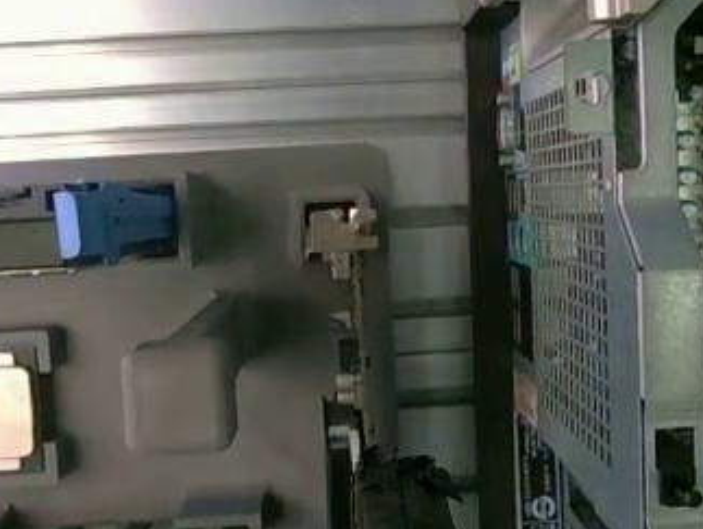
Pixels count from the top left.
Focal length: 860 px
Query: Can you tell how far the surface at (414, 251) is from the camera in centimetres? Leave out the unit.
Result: 37.6
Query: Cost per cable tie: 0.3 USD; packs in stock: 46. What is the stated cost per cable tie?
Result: 0.3 USD.
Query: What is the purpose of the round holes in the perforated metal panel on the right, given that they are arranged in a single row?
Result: They form a grid of many rows.
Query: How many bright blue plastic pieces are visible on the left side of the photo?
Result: One.
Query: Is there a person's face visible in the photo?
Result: No, there is no face visible in the photo.
